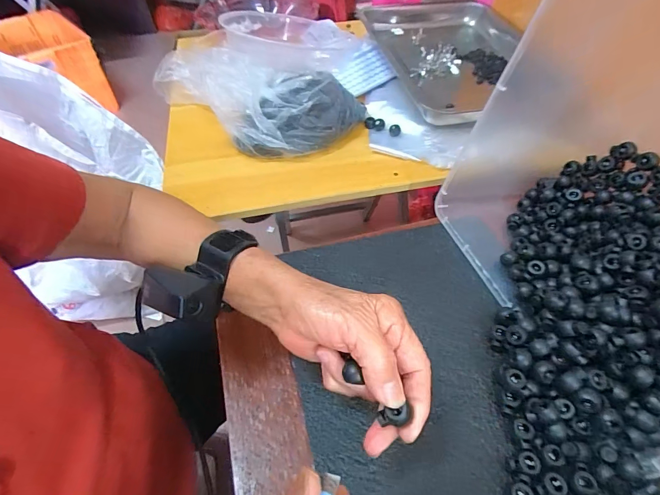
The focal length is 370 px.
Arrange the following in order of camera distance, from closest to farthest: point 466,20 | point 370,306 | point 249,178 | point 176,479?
1. point 370,306
2. point 176,479
3. point 249,178
4. point 466,20

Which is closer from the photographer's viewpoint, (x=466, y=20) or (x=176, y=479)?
(x=176, y=479)

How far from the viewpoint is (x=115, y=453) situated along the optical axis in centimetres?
29.2

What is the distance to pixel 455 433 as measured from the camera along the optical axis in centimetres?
28.3

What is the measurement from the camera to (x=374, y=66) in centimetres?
63.8

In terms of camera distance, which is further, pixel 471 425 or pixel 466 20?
pixel 466 20

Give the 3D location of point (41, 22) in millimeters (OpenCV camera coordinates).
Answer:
(-1279, -994, 1619)

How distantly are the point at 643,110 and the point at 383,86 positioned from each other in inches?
13.87

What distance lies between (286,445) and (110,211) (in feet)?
0.79

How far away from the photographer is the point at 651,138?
43.6 centimetres

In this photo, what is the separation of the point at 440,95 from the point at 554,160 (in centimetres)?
20.8

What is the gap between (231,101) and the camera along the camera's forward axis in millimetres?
472

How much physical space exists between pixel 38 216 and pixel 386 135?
435mm

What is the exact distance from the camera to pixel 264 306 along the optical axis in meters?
0.27

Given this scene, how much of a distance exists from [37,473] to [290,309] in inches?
7.19

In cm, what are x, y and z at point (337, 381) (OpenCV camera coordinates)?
(0.5, 9.4, 25.8)

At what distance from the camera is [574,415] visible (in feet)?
0.91

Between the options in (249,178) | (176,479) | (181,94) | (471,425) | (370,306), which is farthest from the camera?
(181,94)

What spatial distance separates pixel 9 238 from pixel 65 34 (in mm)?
1916

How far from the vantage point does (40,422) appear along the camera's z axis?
0.767 feet

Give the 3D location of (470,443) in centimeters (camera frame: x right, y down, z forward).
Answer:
(10.7, 14.9, 27.8)

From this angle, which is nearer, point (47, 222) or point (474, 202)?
point (47, 222)

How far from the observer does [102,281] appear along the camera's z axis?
83.9 centimetres
